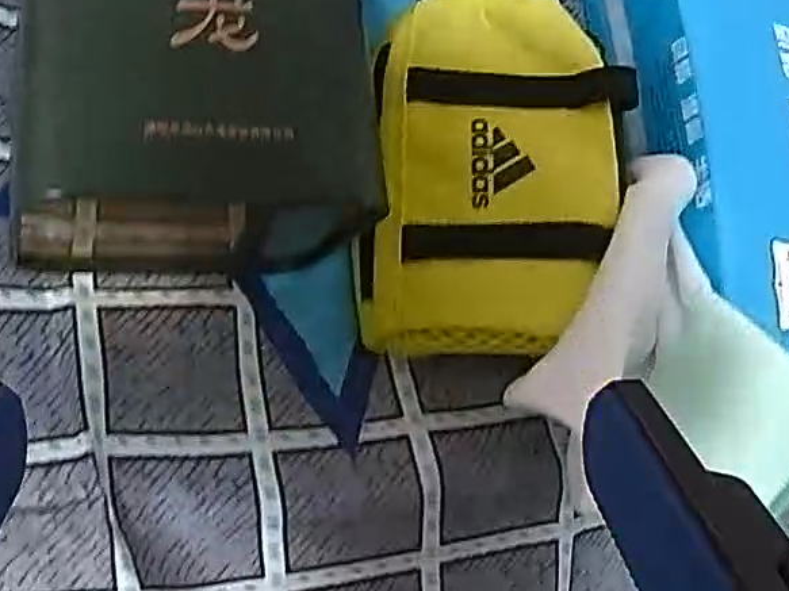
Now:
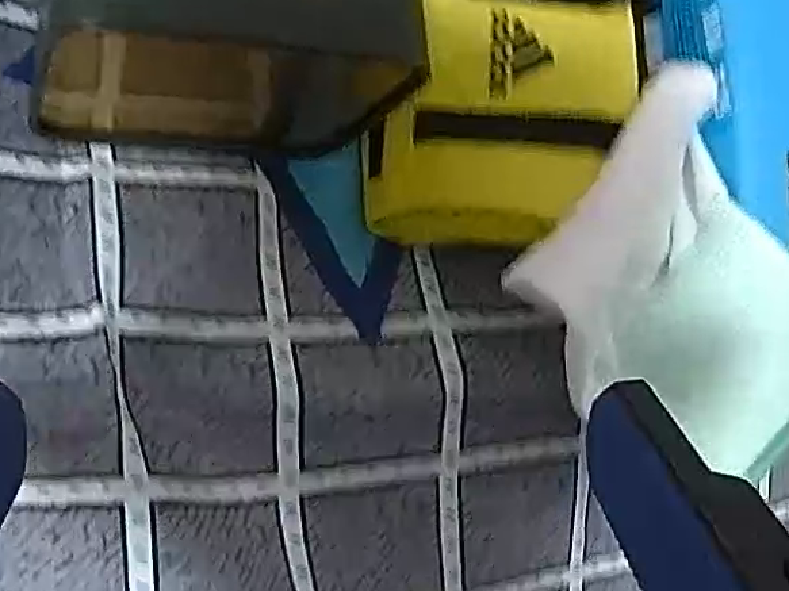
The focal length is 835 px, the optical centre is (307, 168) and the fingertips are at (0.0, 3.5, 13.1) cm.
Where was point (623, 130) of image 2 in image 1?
[607, 238]
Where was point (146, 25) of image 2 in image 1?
[108, 191]
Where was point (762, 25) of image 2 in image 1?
[739, 108]
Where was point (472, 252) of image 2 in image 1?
[452, 359]
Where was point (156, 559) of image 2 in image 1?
out of view
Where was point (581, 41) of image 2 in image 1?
[560, 145]
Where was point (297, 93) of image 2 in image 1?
[269, 214]
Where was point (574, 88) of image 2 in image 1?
[555, 195]
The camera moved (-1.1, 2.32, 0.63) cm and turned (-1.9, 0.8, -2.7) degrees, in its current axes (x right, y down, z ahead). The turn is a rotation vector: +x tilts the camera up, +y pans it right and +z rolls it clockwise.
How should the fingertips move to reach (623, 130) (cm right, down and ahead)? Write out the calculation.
In image 1: (607, 238)
Lens distortion: large, but it mostly cancels out here
Without the rotation = (607, 238) rotated by (1.9, -0.8, 2.7) degrees = (590, 224)
Disparity in y = 224 - 130 = 94 px
Pixels from centre = 224 - 168 = 56 px
Depth = (focal length × move down - pixels from centre × move ahead) / disparity = (835 × 2.32 - 56 × 0.63) / 94 = (1937.2 - 35.28) / 94 = 1901.92 / 94 = 20.2 cm
Right of the camera ≈ 8.0 cm
Down from the camera ≈ -1.0 cm
From the fingertips = (right, down, depth) - fingertips = (8.0, -1.0, 20.2) - (0.0, 3.5, 13.1) = (8.0, -4.5, 7.1) cm
Is that point where the fingertips would close? no
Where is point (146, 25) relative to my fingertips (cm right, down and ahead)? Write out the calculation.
In image 1: (108, 191)
Lens distortion: small
Without the rotation = (108, 191) rotated by (1.9, -0.8, 2.7) degrees = (95, 154)
Disparity in y = 154 - 25 = 129 px
Pixels from centre = 154 - 168 = -14 px
Depth = (focal length × move down - pixels from centre × move ahead) / disparity = (835 × 2.32 - (-14) × 0.63) / 129 = (1937.2 - (-8.82)) / 129 = 1946.02 / 129 = 15.1 cm
Right of the camera = (x - centre x) × depth / focal length = (146 - 307) × 15.1 / 835 = -2.9 cm
Down from the camera = (y - centre y) × depth / focal length = (25 - 168) × 15.1 / 835 = -2.6 cm
From the fingertips = (right, down, depth) - fingertips = (-2.9, -2.6, 15.1) - (0.0, 3.5, 13.1) = (-2.9, -6.1, 2.0) cm
Is that point where the fingertips would close? no
